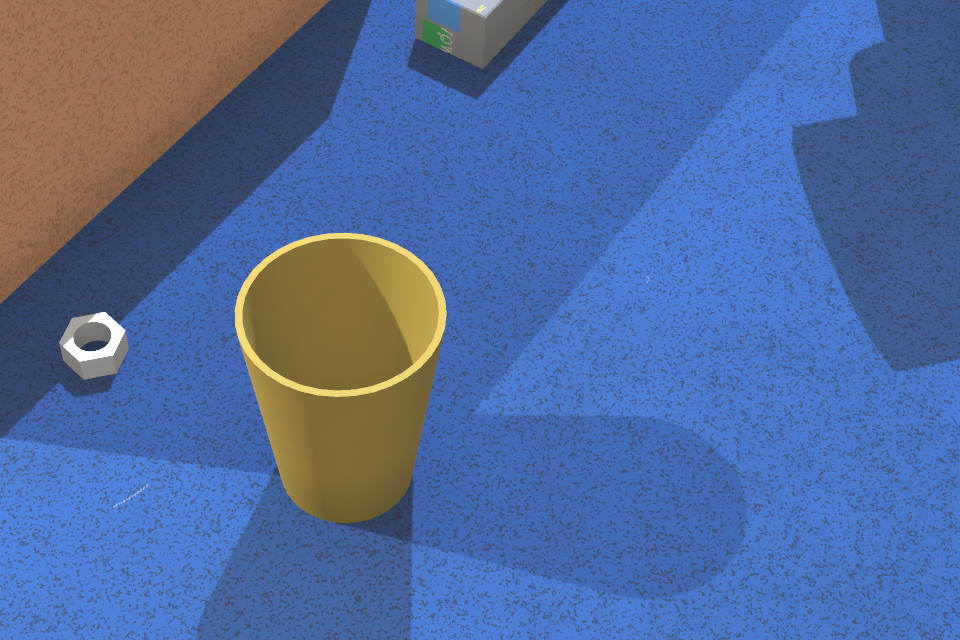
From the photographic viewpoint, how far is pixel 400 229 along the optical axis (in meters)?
0.870

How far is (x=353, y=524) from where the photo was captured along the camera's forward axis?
0.764 m

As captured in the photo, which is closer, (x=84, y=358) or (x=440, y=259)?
(x=84, y=358)

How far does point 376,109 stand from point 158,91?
116 mm

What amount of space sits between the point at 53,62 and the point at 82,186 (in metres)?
0.081

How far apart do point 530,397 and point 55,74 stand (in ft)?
0.834

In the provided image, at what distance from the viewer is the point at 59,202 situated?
2.744ft

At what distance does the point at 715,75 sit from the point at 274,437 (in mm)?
350

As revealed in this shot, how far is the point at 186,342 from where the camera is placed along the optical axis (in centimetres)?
82.2

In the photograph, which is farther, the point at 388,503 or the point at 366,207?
the point at 366,207

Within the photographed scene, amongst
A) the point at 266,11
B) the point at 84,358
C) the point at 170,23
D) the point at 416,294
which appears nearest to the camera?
the point at 416,294

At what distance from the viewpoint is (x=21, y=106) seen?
777mm

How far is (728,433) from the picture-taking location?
0.801 meters

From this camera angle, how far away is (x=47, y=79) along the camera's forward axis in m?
0.784

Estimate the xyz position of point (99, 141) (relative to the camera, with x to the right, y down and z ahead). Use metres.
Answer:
(-0.179, -0.084, 0.842)

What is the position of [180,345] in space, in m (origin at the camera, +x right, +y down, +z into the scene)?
(-0.137, 0.012, 0.821)

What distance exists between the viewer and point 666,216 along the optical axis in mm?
882

